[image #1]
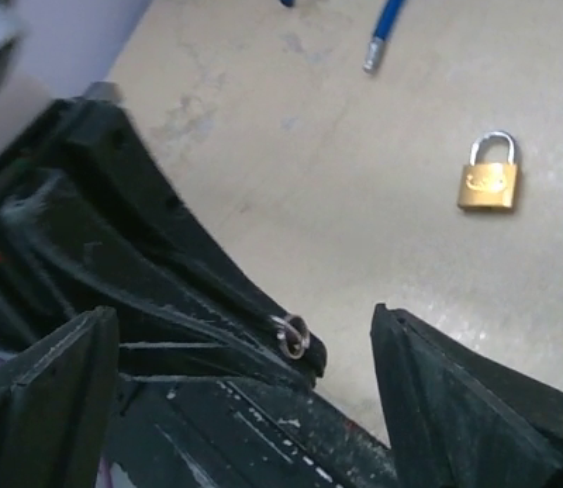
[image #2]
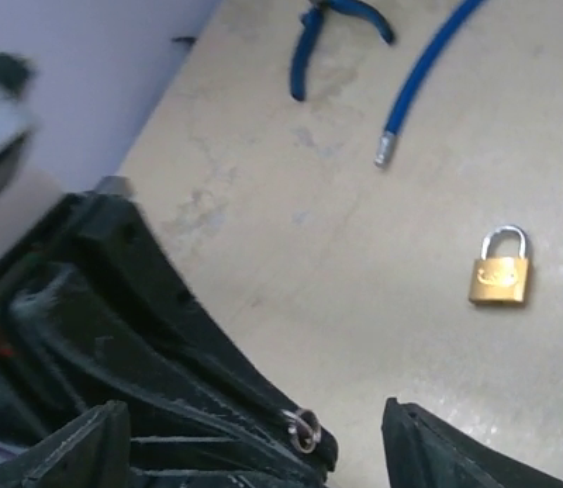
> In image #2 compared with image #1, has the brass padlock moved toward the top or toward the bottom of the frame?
toward the bottom
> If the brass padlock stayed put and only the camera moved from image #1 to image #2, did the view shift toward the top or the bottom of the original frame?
the top
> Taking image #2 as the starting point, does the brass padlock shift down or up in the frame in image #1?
up
